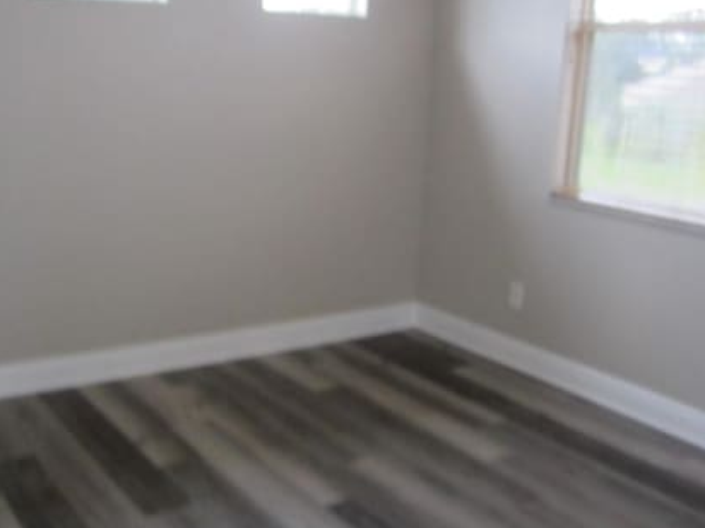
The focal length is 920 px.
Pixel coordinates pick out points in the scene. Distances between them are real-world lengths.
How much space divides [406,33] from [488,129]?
0.64m

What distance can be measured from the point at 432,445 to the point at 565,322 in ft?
3.24

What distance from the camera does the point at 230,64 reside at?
13.1 ft

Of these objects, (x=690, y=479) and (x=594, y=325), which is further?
(x=594, y=325)

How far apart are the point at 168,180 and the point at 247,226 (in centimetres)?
46

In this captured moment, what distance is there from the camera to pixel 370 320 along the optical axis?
477 cm

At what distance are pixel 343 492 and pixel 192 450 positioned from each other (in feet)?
1.98

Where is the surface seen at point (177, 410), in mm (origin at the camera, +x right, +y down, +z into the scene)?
(-699, 586, 3671)

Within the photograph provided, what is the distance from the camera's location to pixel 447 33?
180 inches

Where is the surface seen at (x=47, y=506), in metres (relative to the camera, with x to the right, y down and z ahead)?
(-0.96, 0.76, 2.88)

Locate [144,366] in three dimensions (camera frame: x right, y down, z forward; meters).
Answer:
(-0.91, 0.45, 4.04)

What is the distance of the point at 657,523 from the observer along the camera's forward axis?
3.01 metres

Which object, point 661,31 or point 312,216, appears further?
point 312,216

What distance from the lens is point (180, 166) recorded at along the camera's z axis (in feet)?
13.0

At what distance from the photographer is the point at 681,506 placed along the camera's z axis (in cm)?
313

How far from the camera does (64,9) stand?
3515mm

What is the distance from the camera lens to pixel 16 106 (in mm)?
3497

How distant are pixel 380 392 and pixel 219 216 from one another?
106 cm

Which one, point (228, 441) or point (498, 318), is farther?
point (498, 318)

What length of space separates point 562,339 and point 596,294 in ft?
0.95

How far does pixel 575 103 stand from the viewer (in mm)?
4028
